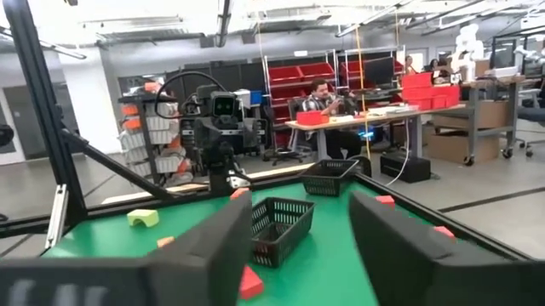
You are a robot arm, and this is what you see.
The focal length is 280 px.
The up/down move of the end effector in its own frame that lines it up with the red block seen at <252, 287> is 9.2 in down.
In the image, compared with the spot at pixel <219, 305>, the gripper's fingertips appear higher.
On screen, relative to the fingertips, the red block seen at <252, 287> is lower.
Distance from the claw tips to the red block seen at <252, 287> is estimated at 11.7 in.
